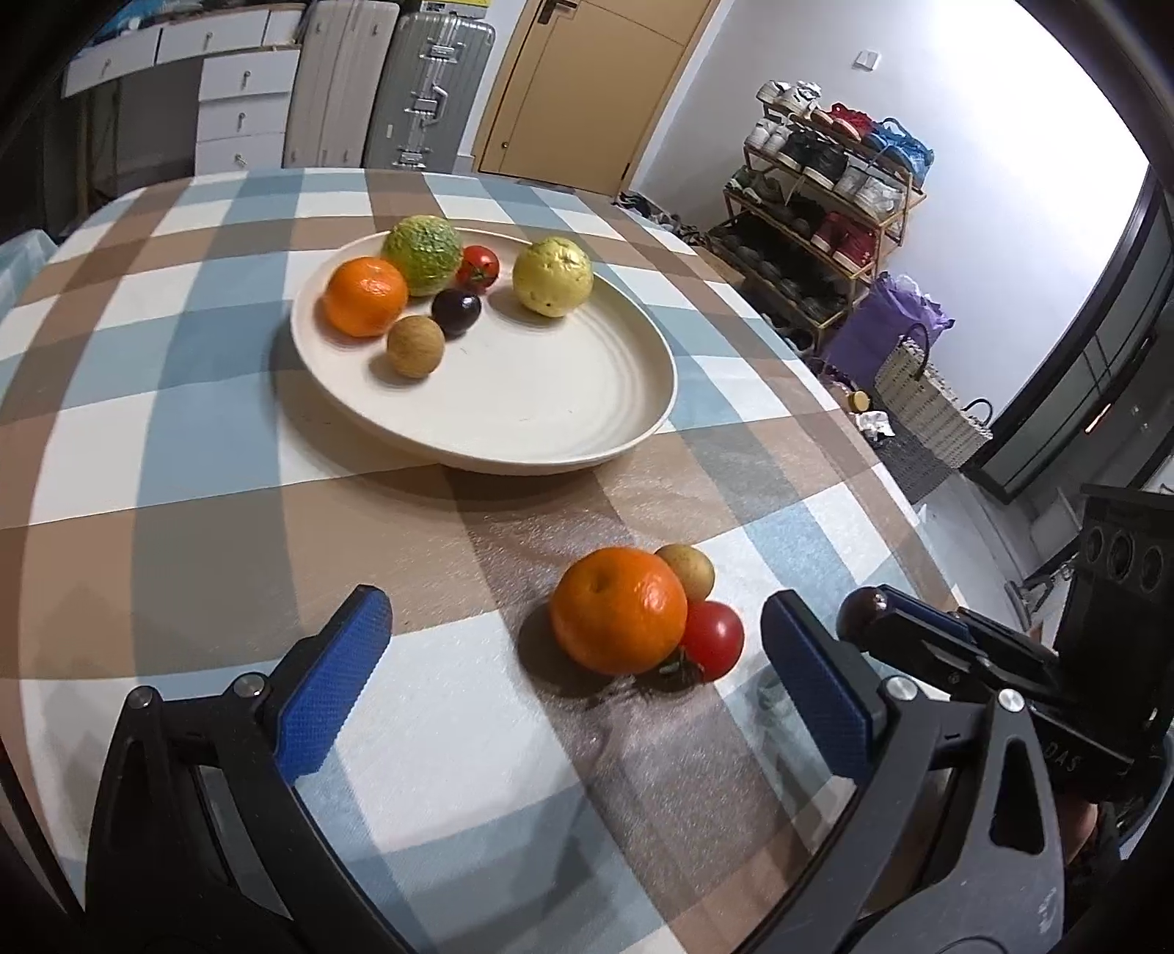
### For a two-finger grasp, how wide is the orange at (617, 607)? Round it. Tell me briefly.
Best guess: 0.04 meters.

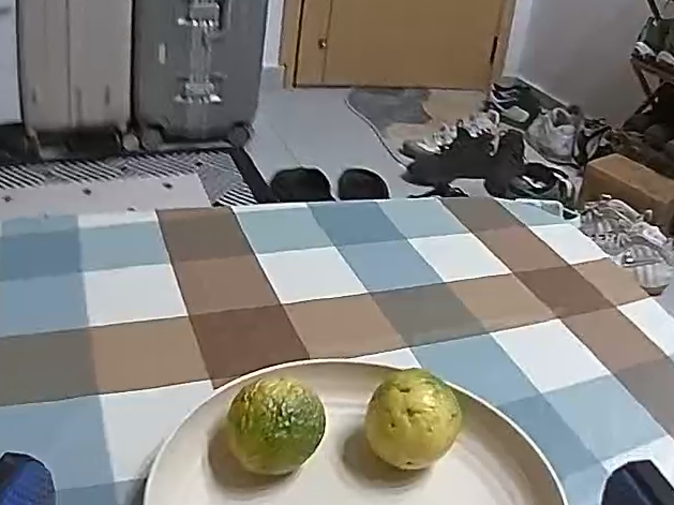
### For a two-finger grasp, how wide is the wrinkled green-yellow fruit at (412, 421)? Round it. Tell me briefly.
Best guess: 0.05 meters.

